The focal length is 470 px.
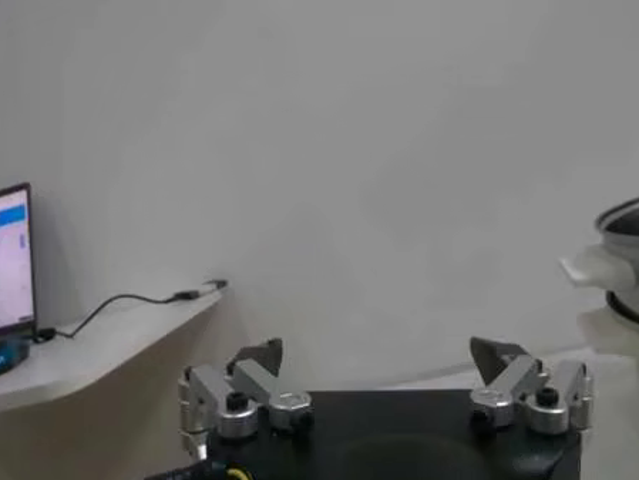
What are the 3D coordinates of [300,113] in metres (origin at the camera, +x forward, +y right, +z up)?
(0.719, -0.027, 0.193)

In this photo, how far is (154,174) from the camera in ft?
2.571

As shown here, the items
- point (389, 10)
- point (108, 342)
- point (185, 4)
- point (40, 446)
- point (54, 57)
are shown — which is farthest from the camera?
point (40, 446)

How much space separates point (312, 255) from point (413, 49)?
0.343 metres

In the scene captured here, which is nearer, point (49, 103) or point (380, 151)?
point (380, 151)

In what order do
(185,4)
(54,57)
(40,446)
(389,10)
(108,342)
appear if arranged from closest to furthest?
(108,342) < (389,10) < (185,4) < (54,57) < (40,446)

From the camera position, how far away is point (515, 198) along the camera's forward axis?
0.668m

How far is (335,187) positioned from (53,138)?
485 mm

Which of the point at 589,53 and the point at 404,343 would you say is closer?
the point at 589,53

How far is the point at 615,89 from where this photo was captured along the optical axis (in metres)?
0.616

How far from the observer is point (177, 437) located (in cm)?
84.6

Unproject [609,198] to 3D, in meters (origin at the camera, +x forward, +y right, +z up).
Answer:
(0.639, 0.413, 0.059)

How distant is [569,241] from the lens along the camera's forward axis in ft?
2.171

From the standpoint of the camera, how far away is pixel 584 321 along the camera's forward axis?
0.427 m

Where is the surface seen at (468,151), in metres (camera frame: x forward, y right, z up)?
(0.673, 0.219, 0.129)

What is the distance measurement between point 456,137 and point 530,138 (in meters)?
0.104

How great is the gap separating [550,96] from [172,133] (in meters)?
0.573

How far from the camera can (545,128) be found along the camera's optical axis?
0.645 metres

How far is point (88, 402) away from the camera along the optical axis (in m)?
0.868

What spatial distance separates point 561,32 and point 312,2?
0.356 metres

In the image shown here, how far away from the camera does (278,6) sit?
705mm

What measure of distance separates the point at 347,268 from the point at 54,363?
0.405m

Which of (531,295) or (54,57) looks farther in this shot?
(54,57)
